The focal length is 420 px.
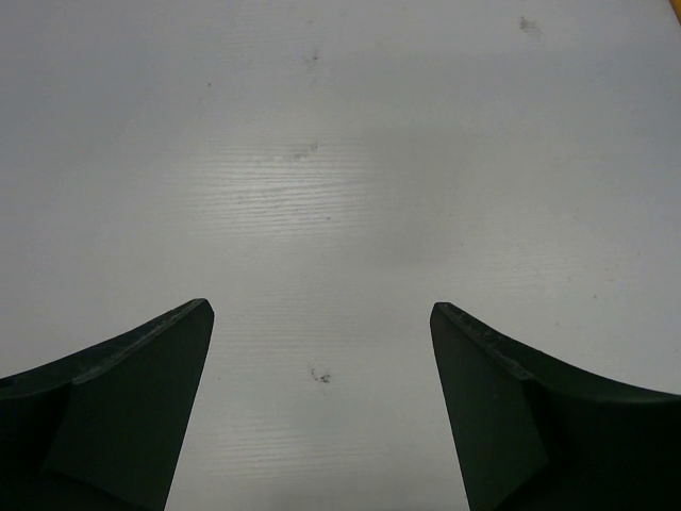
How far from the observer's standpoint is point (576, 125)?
356mm

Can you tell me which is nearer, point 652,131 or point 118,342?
point 118,342

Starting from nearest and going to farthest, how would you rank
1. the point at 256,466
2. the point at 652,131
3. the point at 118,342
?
the point at 118,342
the point at 256,466
the point at 652,131

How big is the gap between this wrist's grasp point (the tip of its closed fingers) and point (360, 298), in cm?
19.0

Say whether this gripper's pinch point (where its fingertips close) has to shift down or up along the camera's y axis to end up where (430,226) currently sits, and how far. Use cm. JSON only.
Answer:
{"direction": "up", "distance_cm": 4.7}

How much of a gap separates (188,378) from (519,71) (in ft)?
1.220

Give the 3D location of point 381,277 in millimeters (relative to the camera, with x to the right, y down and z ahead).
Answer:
(37, 12, 340)

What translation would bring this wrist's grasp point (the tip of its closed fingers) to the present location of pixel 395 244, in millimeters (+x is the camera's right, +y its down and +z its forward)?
(54, -32, 193)

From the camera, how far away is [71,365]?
0.282 feet

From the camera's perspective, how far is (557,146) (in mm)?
354

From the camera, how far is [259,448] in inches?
12.74

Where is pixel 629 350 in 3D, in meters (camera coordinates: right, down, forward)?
(0.239, 0.072, 0.334)

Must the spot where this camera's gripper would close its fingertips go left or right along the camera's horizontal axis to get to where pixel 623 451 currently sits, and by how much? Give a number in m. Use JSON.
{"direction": "right", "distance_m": 0.043}

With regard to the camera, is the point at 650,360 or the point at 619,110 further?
the point at 619,110

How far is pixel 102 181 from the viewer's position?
347 millimetres

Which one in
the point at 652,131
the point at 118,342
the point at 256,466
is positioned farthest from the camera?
the point at 652,131

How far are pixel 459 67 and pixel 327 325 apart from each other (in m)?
0.250

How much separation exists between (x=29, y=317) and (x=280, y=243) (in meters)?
0.213

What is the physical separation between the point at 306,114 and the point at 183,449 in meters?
0.291

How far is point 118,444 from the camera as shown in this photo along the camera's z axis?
0.289 feet

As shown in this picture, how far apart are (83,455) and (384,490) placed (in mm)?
295

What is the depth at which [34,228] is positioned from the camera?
0.342m

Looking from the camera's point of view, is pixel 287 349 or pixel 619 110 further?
pixel 619 110

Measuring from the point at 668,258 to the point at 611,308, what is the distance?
6.7cm

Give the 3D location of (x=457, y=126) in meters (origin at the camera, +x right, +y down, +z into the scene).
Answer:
(0.104, -0.117, 0.355)

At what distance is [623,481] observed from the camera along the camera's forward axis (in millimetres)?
56

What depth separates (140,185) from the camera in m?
0.347
